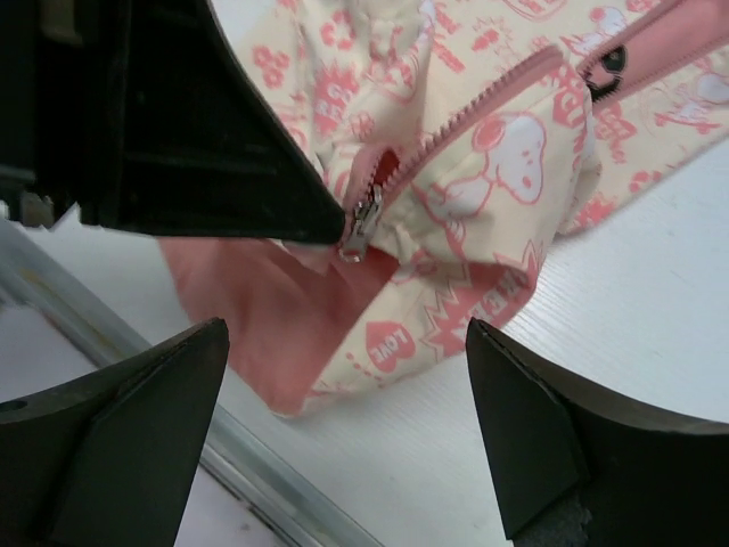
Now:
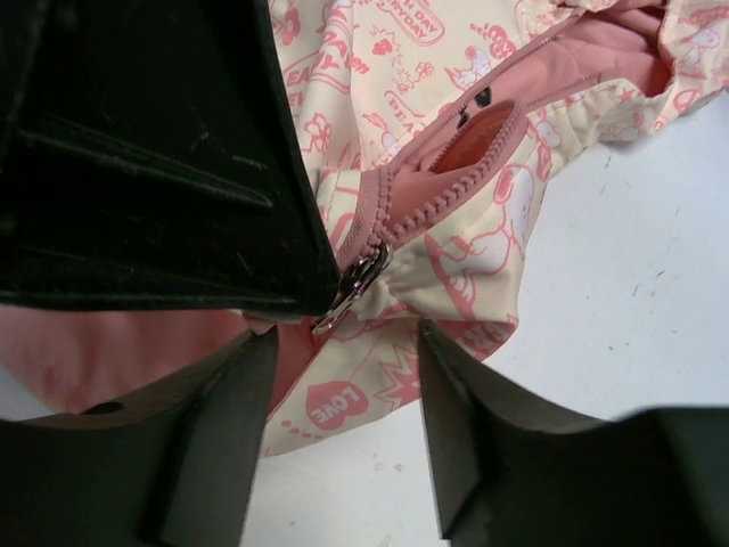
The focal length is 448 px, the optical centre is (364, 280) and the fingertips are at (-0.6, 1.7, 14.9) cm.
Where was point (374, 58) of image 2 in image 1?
[473, 54]
